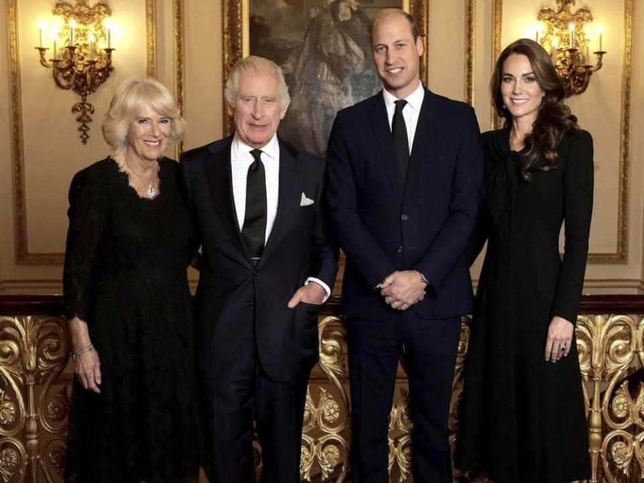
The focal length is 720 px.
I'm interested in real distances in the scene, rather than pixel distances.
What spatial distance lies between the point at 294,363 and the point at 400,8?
4713 millimetres

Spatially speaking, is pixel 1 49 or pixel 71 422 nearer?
pixel 71 422

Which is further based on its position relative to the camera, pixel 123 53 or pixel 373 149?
pixel 123 53

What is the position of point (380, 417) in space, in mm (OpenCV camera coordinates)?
(232, 695, 2828)

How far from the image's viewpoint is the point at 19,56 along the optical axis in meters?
6.46

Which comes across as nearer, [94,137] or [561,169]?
[561,169]

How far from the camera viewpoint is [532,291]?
2740 millimetres

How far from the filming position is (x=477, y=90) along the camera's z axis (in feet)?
21.8

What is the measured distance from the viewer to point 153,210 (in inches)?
107

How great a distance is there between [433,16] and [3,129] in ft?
13.3

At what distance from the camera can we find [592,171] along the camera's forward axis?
2.70 meters

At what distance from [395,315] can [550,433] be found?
74cm

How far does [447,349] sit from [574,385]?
19.9 inches

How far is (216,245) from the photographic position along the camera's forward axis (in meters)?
2.73

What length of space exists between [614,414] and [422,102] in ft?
5.26

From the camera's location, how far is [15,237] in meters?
6.61

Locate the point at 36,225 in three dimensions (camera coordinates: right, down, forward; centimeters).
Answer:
(-263, -15, 661)

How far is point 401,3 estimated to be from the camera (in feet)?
21.5

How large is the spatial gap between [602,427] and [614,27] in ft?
14.5

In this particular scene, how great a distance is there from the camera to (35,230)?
6.61 metres

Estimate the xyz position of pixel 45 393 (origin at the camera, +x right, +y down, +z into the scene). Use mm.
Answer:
(-1199, 659, 3107)
